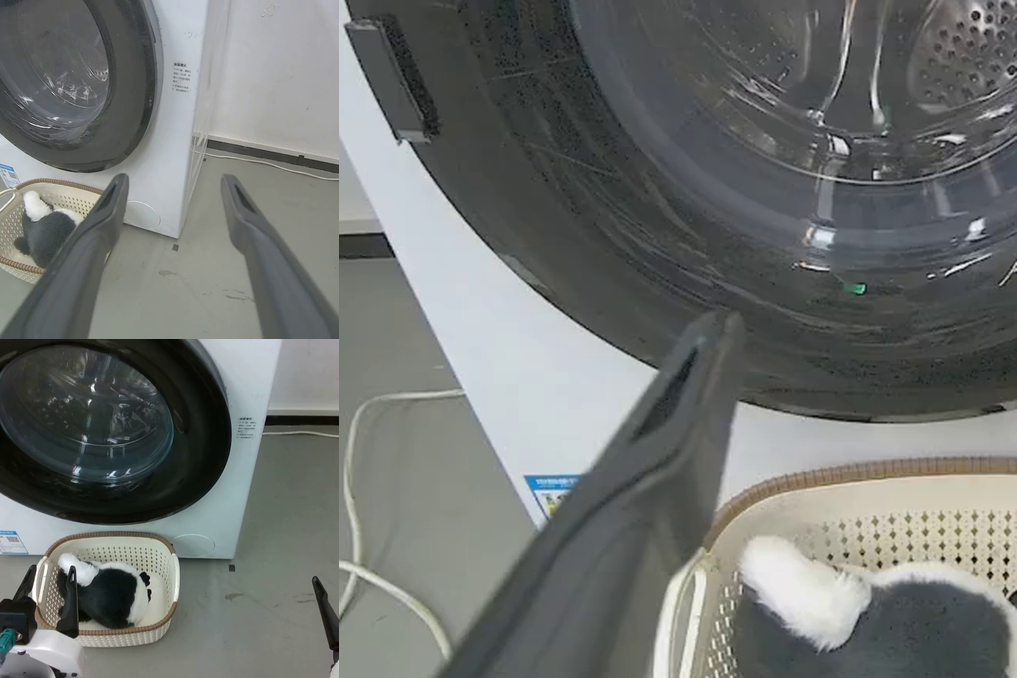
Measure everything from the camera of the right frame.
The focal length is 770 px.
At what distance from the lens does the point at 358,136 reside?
48.0cm

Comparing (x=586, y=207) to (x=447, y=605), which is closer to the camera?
(x=586, y=207)

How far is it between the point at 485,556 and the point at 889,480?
0.415m

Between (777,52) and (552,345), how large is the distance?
25.0cm

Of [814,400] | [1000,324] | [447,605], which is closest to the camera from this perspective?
[1000,324]

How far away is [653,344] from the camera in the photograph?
1.566 ft

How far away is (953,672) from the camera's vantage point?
0.455 meters

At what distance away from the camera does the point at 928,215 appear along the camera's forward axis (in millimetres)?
442

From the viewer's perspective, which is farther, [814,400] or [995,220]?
[814,400]

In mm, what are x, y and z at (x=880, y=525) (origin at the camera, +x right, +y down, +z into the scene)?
(148, 143, 568)

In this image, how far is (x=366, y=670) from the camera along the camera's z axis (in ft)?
2.420

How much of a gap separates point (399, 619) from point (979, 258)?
1.990 ft

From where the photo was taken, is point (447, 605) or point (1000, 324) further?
point (447, 605)

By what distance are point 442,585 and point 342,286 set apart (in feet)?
2.093

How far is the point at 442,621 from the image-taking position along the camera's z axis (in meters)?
0.746

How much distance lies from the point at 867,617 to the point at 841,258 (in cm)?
23.7

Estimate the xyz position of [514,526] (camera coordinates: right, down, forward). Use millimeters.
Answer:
(-149, 179, 810)

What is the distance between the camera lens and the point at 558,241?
0.457 metres

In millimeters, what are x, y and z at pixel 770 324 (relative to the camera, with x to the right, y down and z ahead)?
(52, -8, 455)

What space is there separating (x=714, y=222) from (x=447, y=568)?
1.596 ft

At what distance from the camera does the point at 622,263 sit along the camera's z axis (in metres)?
0.458

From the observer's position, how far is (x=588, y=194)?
44.6 centimetres

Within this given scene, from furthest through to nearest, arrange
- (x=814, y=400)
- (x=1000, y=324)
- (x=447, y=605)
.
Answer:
(x=447, y=605)
(x=814, y=400)
(x=1000, y=324)
